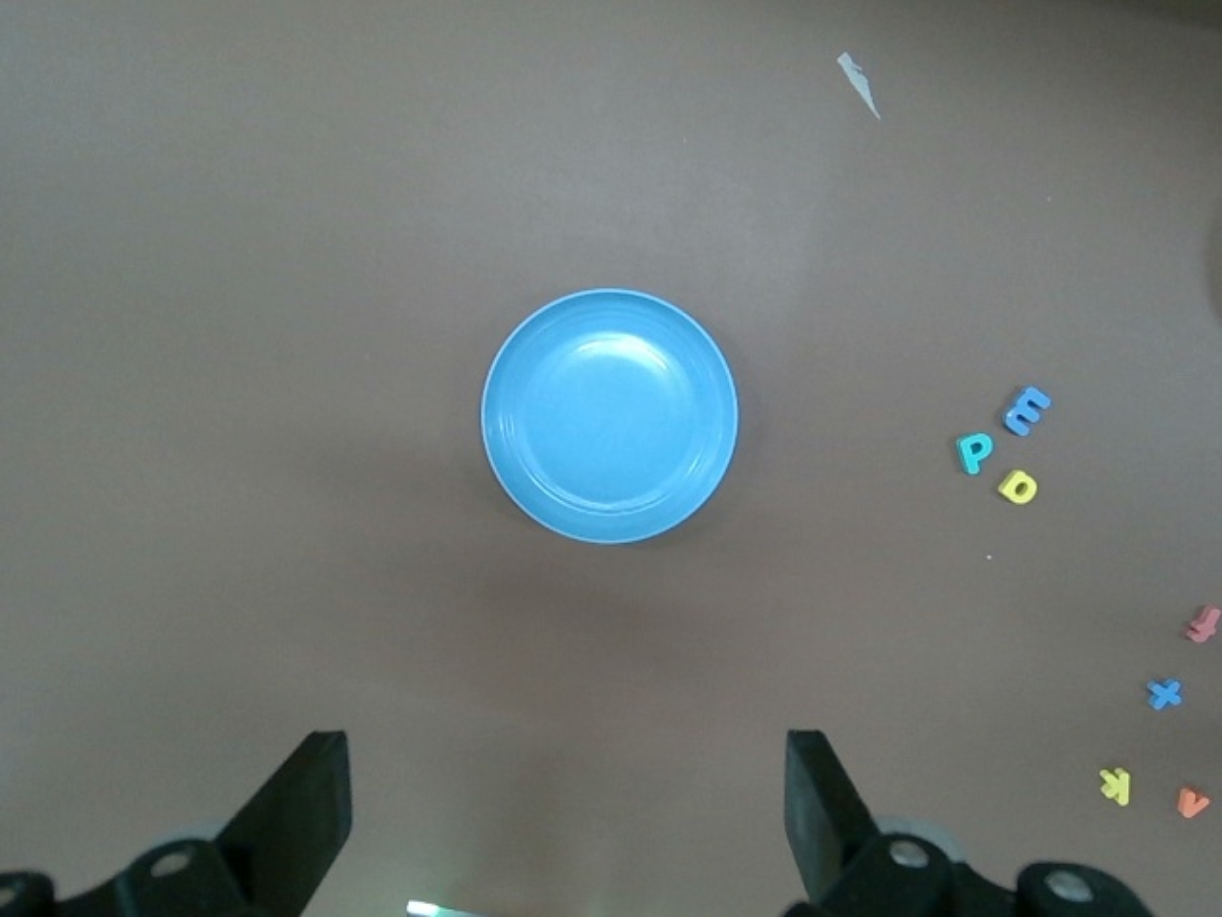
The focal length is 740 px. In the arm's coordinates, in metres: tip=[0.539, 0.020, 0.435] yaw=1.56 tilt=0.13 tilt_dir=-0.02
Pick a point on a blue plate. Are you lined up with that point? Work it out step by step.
Blue plate: pixel (608, 390)
Spot straight below the gripper: (604, 427)
Gap right in the picture ~ 0.004 m
Gap up in the picture ~ 0.029 m
Picture right, in the arm's axes = (cos(yaw), sin(yaw)) = (cos(1.56), sin(1.56)) = (0.011, 1.000)
Picture up, in the arm's axes = (-sin(yaw), cos(yaw)) = (-1.000, 0.011)
Move = gap right * picture right + gap up * picture up = 0.004 * (0.011, 1.000) + 0.029 * (-1.000, 0.011) = (-0.029, 0.004) m
New position = tip + move = (0.539, 0.020) + (-0.029, 0.004) = (0.510, 0.024) m
Distance to move = sqrt((-0.029)**2 + 0.004**2) = 0.029 m
Lined up (within 0.02 m)? 0.029 >= 0.02, so no
